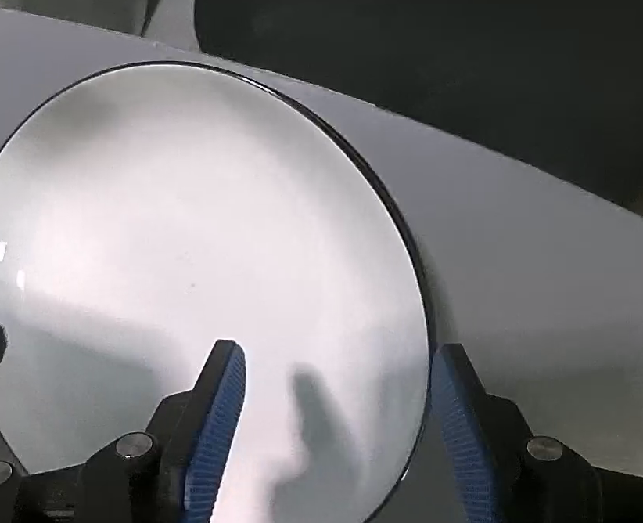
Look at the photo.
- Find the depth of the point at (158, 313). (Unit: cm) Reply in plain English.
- Close to 15.5 centimetres.
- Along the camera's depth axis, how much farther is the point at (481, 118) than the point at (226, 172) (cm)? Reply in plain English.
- That's about 22.0 centimetres.
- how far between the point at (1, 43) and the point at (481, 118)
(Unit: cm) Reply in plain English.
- roughly 33.4 centimetres
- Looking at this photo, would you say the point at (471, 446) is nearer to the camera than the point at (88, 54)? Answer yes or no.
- yes
